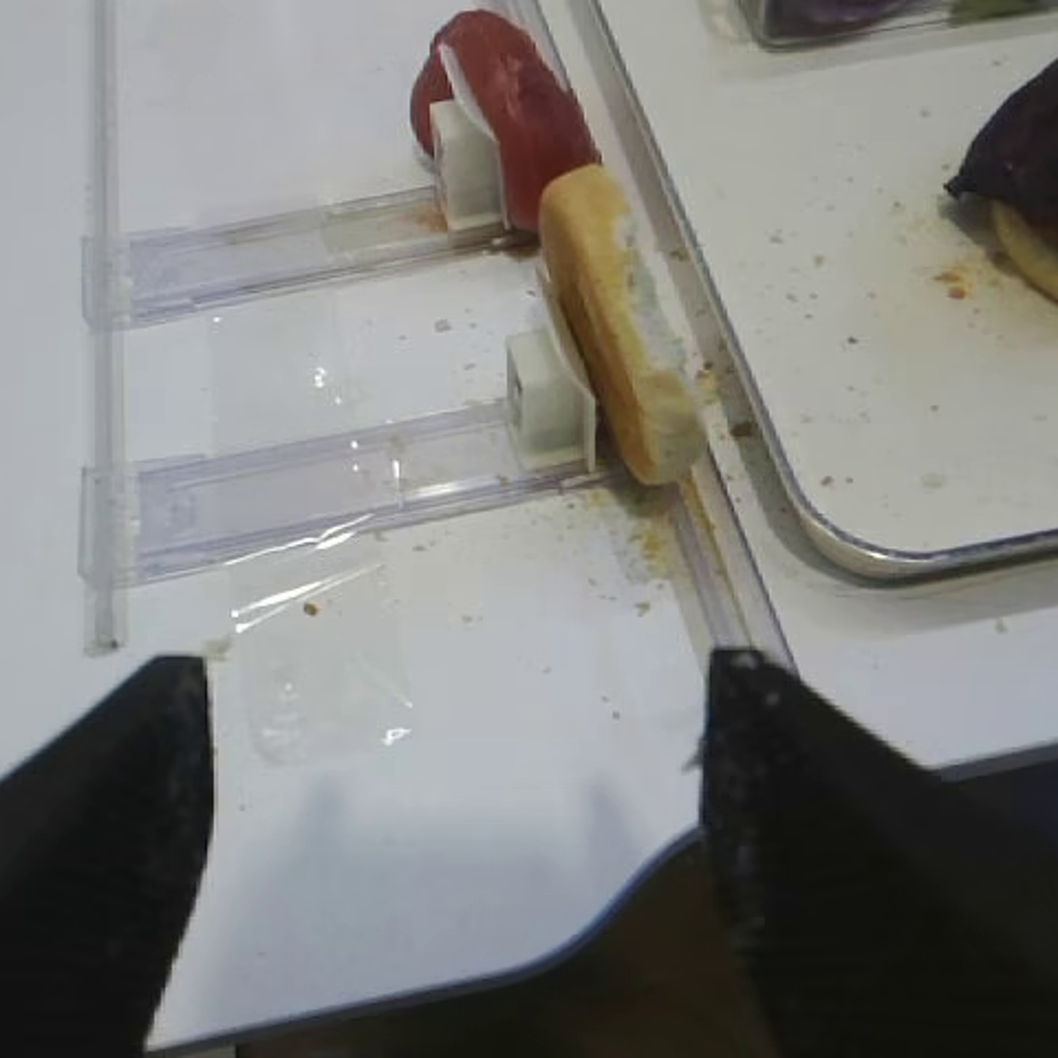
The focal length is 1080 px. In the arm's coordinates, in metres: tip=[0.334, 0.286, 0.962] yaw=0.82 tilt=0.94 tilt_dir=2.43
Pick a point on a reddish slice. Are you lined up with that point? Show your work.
Reddish slice: at (532, 115)
Going straight down, the gripper lands at: (491, 962)
Error right in the picture ≈ 0.021 m
Error up in the picture ≈ 0.236 m
Picture right, in the arm's axes = (cos(yaw), sin(yaw)) = (cos(0.82), sin(0.82)) = (0.682, 0.731)
Picture up, in the arm's axes = (-sin(yaw), cos(yaw)) = (-0.731, 0.682)
Move = error right * picture right + error up * picture up = 0.021 * (0.682, 0.731) + 0.236 * (-0.731, 0.682) = (-0.158, 0.176) m
New position = tip + move = (0.334, 0.286) + (-0.158, 0.176) = (0.176, 0.462) m
Length of the move = sqrt((-0.158)^2 + 0.176^2) = 0.237 m
Lined up (within 0.02 m)? 0.237 >= 0.02, so no
